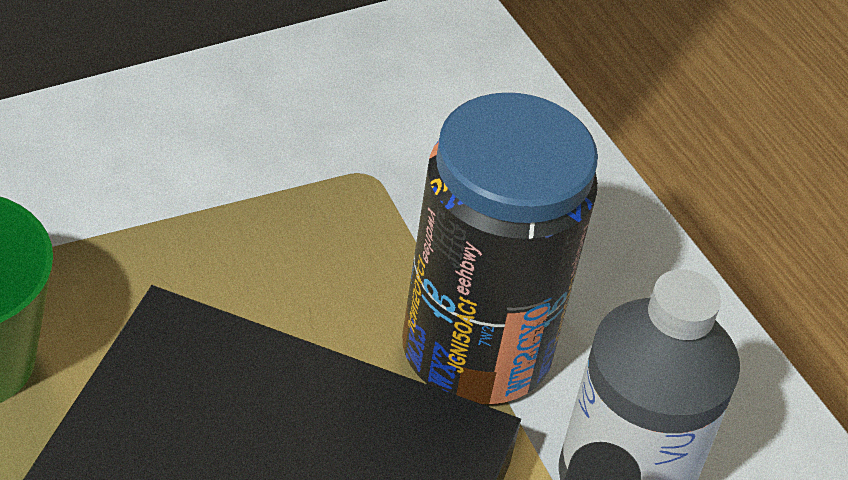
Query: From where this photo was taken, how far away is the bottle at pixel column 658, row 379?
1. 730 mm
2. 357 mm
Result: 1. 730 mm
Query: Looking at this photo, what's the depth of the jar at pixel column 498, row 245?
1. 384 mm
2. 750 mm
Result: 2. 750 mm
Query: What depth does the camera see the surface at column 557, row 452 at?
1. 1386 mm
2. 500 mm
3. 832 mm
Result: 3. 832 mm
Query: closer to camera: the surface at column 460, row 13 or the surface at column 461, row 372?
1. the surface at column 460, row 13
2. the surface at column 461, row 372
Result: 2. the surface at column 461, row 372
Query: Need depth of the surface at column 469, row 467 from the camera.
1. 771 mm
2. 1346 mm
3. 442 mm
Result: 1. 771 mm
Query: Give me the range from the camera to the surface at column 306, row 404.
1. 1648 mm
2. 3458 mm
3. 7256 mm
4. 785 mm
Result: 4. 785 mm
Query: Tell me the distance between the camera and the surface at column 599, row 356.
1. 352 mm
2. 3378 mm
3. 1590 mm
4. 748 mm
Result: 4. 748 mm
